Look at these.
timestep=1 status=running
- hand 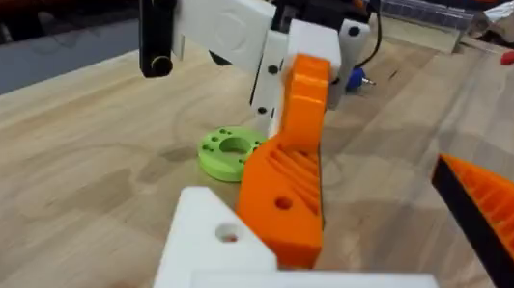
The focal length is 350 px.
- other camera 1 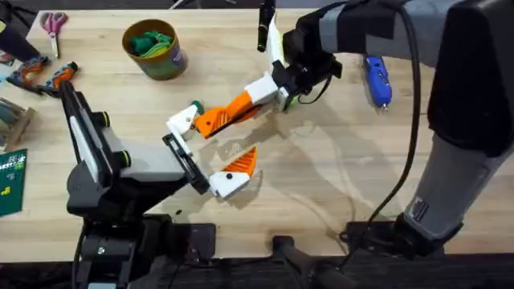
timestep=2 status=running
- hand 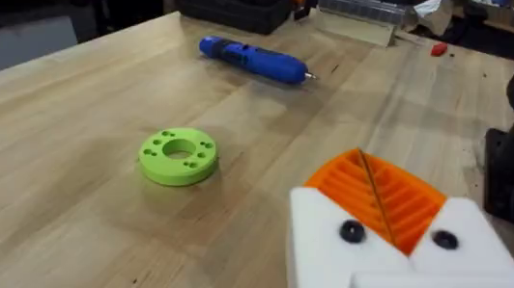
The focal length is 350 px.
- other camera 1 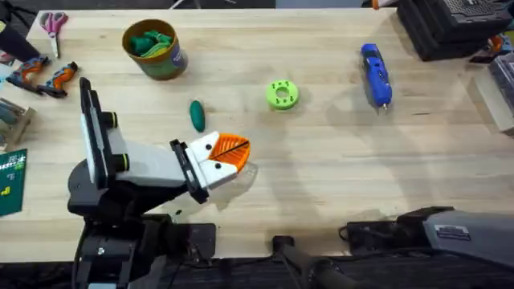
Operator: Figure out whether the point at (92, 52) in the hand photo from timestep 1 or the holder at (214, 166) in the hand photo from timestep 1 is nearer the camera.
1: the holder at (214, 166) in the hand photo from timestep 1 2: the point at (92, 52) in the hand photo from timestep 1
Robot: 1
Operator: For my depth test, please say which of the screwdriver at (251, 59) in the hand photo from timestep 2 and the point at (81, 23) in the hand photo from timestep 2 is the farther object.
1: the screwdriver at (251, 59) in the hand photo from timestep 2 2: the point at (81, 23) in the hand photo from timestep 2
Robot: 2
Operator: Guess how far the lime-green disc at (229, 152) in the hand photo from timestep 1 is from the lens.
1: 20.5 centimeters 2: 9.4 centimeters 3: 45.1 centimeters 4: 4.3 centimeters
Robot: 3
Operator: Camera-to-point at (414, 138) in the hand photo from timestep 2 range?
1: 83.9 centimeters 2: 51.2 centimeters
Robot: 2
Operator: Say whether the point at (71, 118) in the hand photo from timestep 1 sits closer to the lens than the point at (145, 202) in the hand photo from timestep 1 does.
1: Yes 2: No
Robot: 2
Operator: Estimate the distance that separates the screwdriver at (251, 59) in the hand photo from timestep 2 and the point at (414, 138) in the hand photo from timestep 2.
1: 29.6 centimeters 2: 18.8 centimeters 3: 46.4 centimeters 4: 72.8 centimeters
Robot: 1
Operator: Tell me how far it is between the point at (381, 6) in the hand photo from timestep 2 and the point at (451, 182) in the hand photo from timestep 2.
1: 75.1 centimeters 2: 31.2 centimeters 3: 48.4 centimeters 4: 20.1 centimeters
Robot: 3
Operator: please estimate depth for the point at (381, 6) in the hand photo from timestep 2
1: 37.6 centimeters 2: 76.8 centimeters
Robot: 2
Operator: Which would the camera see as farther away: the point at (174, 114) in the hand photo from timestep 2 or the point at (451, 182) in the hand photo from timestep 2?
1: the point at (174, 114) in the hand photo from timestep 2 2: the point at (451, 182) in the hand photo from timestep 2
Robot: 1
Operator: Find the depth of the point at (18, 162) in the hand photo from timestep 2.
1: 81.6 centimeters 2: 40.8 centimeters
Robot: 2
